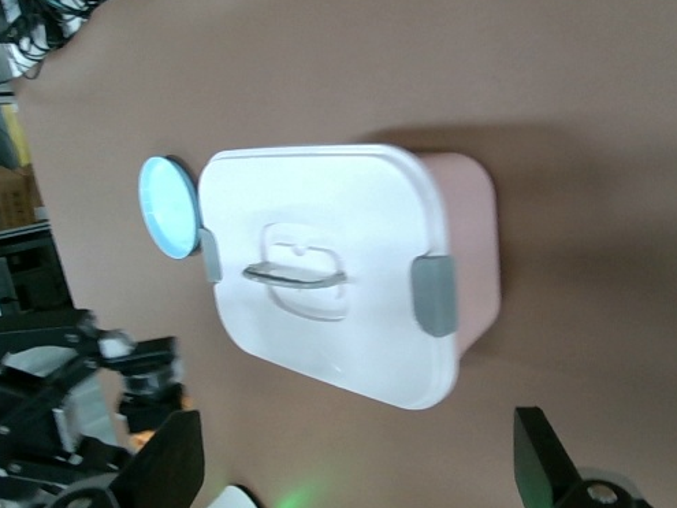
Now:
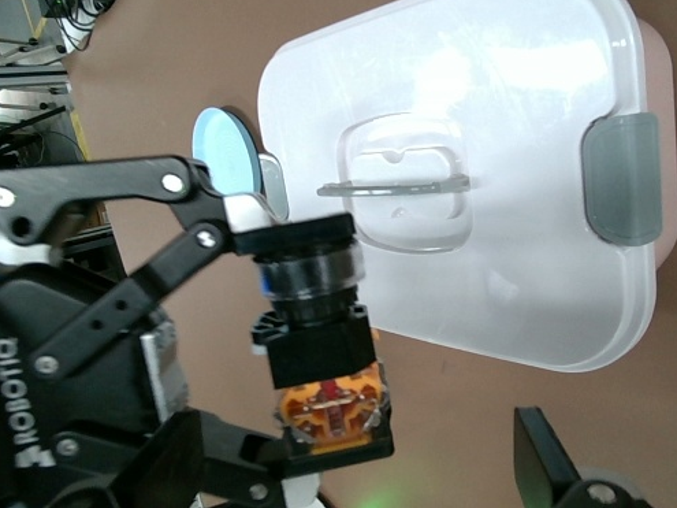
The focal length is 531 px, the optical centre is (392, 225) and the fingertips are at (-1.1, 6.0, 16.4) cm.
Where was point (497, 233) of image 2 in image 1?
[363, 316]
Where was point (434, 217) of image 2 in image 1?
[324, 297]
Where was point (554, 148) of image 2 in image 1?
[395, 269]
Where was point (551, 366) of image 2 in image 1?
[398, 405]
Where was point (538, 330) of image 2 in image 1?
[387, 381]
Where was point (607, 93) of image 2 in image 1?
[423, 243]
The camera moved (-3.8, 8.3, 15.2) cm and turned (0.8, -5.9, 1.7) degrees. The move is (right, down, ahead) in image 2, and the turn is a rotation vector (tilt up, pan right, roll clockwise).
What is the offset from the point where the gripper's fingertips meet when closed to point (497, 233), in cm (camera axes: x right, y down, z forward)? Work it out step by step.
Same point in image 1: (363, 316)
Lens distortion: small
With the camera's turn undone = (363, 316) rotated by (-0.8, 5.9, -1.7) degrees = (421, 324)
Disparity in y = 324 - 233 = 91 px
Pixels from centre = 324 - 225 = 99 px
Depth = (focal length × move down - pixels from centre × move ahead) / disparity = (531 × 8.3 - 99 × 15.2) / 91 = (4407.3 - 1504.8) / 91 = 2902.5 / 91 = 31.9 cm
Right of the camera = (x - centre x) × depth / focal length = (497 - 392) × 31.9 / 531 = 6.3 cm
Down from the camera = (y - centre y) × depth / focal length = (233 - 225) × 31.9 / 531 = 0.5 cm
From the fingertips = (right, down, depth) - fingertips = (6.3, 0.5, 31.9) - (-1.1, 6.0, 16.4) = (7.4, -5.5, 15.5) cm
Would closing now pinch that exact spot? no
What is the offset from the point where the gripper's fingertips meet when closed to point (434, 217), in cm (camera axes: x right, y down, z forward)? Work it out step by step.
Same point in image 1: (324, 297)
Lens distortion: small
With the camera's turn undone = (324, 297) rotated by (-0.8, 5.9, -1.7) degrees = (381, 305)
Disparity in y = 305 - 217 = 88 px
Pixels from centre = 305 - 225 = 80 px
Depth = (focal length × move down - pixels from centre × move ahead) / disparity = (531 × 8.3 - 80 × 15.2) / 88 = (4407.3 - 1216) / 88 = 3191.3 / 88 = 36.3 cm
Right of the camera = (x - centre x) × depth / focal length = (434 - 392) × 36.3 / 531 = 2.9 cm
Down from the camera = (y - centre y) × depth / focal length = (217 - 225) × 36.3 / 531 = -0.5 cm
From the fingertips = (right, down, depth) - fingertips = (2.9, -0.5, 36.3) - (-1.1, 6.0, 16.4) = (4.0, -6.5, 19.9) cm
Would closing now pinch that exact spot? no
